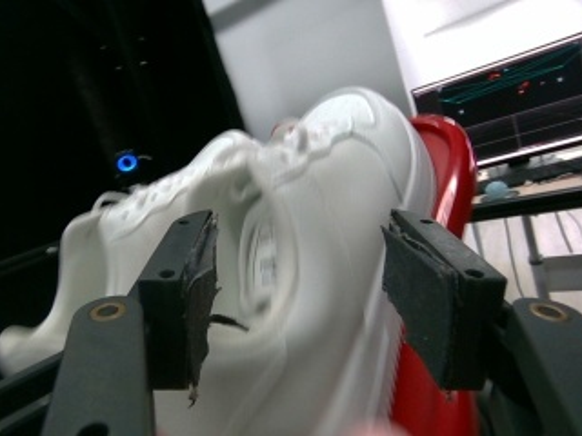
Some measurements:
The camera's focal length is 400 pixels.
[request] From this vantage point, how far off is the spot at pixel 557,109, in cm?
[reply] approx. 141.8cm
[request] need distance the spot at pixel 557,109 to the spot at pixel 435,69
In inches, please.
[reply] approx. 17.0in
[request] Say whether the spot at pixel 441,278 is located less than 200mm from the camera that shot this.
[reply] yes
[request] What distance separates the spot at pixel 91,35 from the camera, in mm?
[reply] approx. 1449mm
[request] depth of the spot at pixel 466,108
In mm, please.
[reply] approx. 1494mm
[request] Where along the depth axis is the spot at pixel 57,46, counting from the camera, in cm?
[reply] approx. 133.8cm
